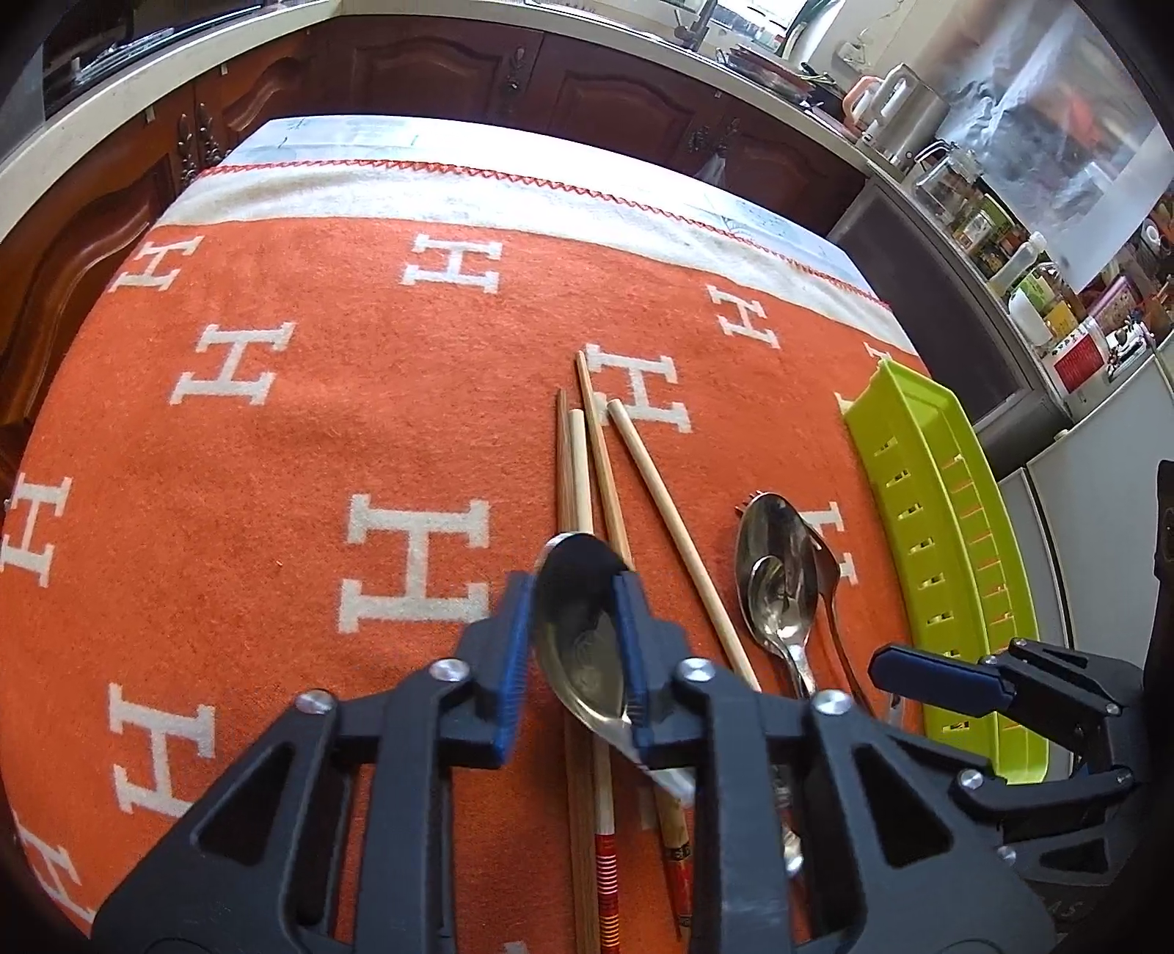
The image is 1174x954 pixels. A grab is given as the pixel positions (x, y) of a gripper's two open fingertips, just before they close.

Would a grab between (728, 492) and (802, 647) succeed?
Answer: No

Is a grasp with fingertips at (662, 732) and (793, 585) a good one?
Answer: No

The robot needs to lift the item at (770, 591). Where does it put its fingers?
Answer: [[693, 528], [848, 594]]

